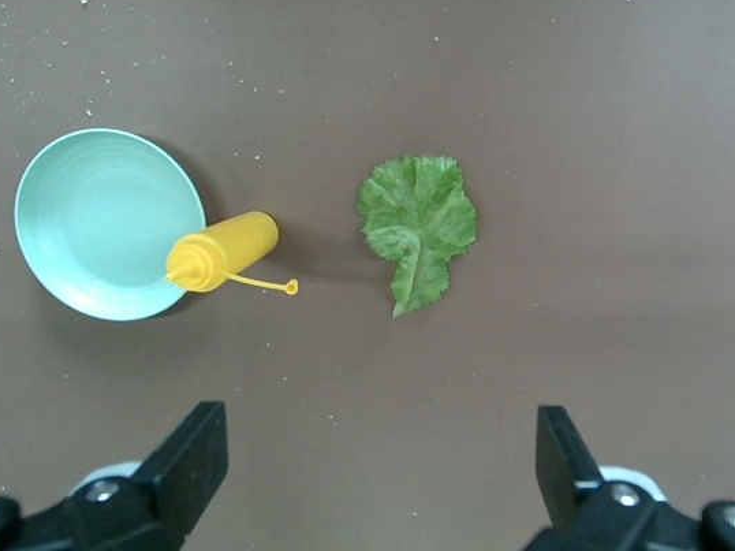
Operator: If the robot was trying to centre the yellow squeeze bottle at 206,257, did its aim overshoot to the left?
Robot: no
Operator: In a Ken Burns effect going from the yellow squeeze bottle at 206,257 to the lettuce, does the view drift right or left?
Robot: right
